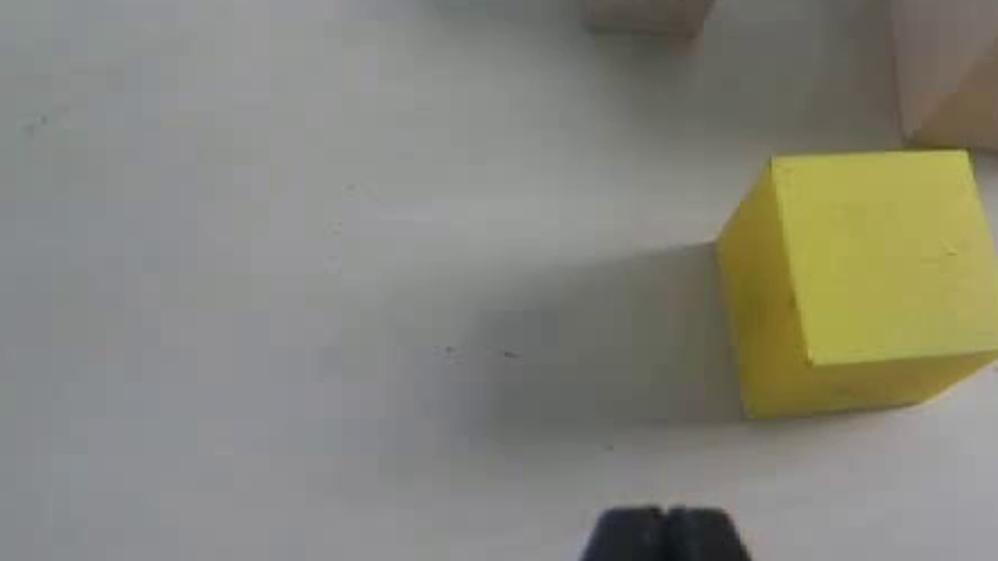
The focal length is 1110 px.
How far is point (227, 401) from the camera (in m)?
0.309
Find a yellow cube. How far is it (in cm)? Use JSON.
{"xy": [856, 256], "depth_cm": 29.5}
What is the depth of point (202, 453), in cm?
30.2
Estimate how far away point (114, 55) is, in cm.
33.7
